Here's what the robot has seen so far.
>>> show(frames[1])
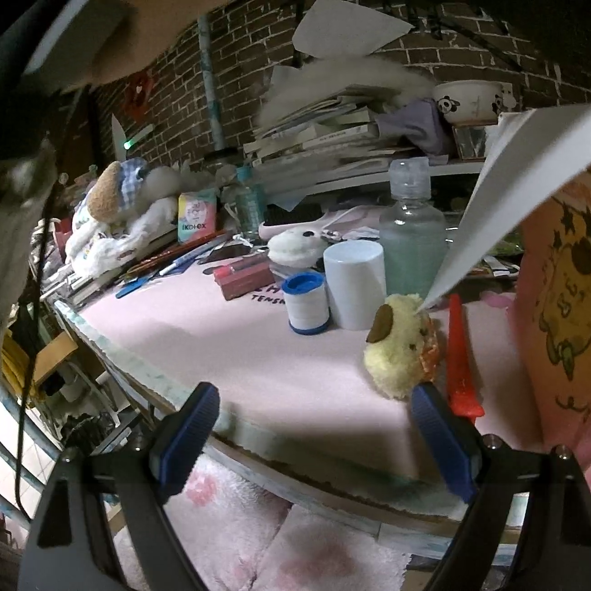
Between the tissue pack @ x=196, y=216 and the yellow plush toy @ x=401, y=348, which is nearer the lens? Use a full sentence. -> Between the yellow plush toy @ x=401, y=348 and the tissue pack @ x=196, y=216, the one closer to the camera is the yellow plush toy.
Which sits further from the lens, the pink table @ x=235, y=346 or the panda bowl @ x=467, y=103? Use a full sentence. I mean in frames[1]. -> In terms of distance to the camera, between the panda bowl @ x=467, y=103 and the pink table @ x=235, y=346 the larger belongs to the panda bowl.
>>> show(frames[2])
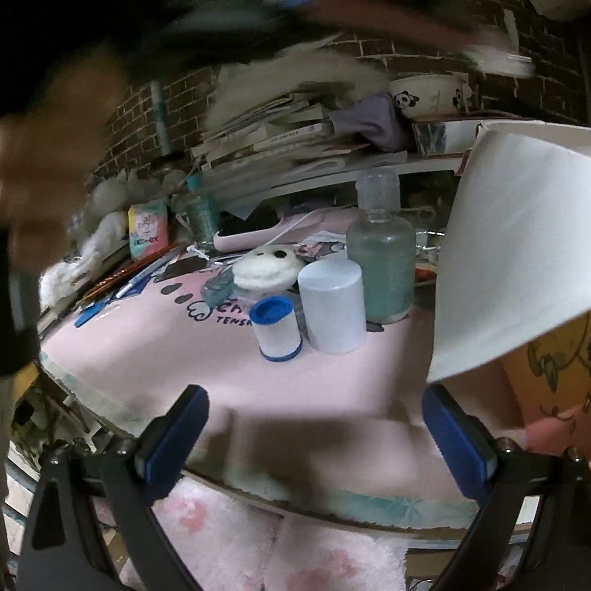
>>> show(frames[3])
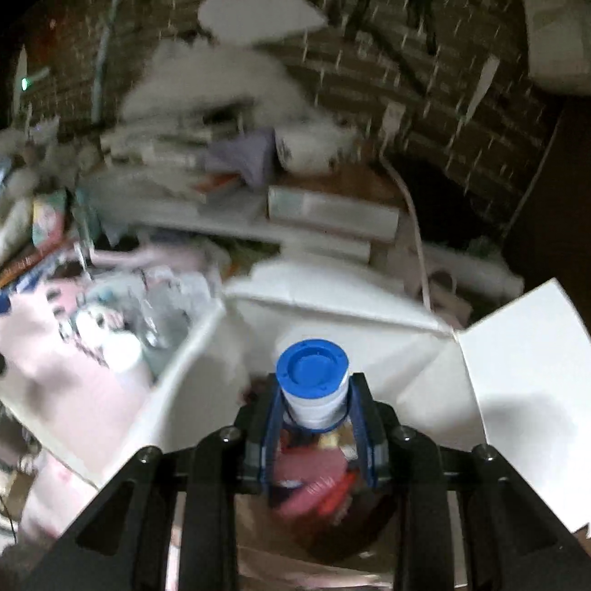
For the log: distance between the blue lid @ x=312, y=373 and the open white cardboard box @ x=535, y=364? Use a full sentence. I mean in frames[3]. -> The blue lid @ x=312, y=373 and the open white cardboard box @ x=535, y=364 are 112 mm apart.
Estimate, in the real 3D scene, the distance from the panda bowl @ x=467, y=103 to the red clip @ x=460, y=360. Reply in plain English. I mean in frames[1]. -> Straight-line distance, the panda bowl @ x=467, y=103 to the red clip @ x=460, y=360: 334 mm.
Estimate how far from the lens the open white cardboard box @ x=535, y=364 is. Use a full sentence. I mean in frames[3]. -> Looking through the camera, the open white cardboard box @ x=535, y=364 is about 106 mm away.
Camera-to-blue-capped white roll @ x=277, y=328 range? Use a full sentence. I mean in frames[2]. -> From the lens, the blue-capped white roll @ x=277, y=328 is about 169 mm away.
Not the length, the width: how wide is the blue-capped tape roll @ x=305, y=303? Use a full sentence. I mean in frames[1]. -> The estimated width of the blue-capped tape roll @ x=305, y=303 is 28 mm.
